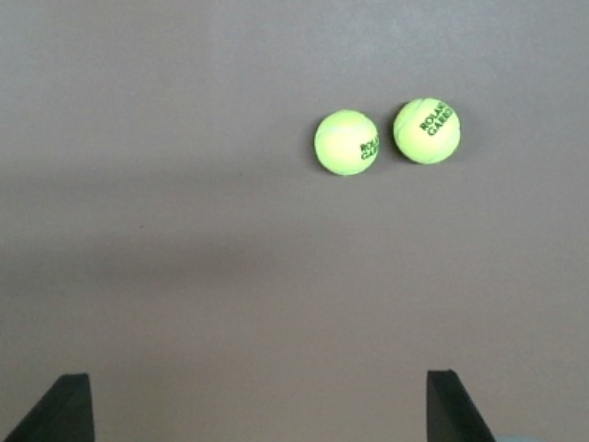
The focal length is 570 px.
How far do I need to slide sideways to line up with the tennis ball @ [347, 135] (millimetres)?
66 millimetres to the right.
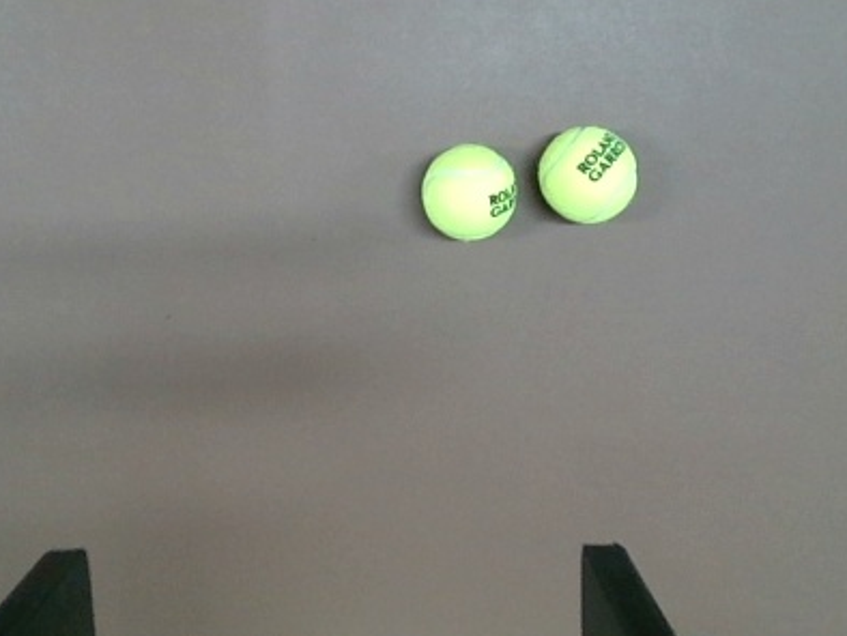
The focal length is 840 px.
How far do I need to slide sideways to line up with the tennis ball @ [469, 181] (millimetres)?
68 millimetres to the right.
